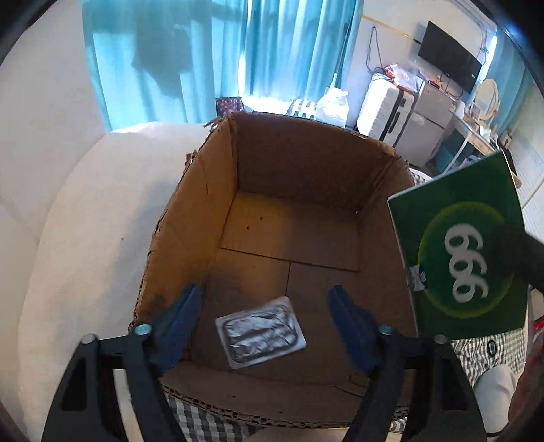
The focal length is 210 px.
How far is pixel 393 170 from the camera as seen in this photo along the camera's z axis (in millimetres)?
224

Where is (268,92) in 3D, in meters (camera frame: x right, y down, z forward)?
(0.040, -1.349, 1.700)

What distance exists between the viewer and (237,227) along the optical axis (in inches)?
11.60

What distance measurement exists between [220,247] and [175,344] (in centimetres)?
20.9

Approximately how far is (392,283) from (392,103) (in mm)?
1601

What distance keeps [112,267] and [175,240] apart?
0.168m

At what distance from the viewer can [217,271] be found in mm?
263

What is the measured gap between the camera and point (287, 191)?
0.313m

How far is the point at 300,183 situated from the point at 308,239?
0.271ft

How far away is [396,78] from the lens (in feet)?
3.245

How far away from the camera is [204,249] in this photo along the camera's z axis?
9.16 inches

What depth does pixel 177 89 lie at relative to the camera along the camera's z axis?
65.7 centimetres

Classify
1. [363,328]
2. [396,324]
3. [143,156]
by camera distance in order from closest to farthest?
[363,328] < [396,324] < [143,156]

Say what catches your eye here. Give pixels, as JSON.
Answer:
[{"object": "wall television", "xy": [449, 56]}]

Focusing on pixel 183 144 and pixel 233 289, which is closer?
pixel 233 289

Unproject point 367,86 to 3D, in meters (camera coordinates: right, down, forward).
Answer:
(0.919, -1.302, 1.353)

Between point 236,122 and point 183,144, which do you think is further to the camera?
point 183,144

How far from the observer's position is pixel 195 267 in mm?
212
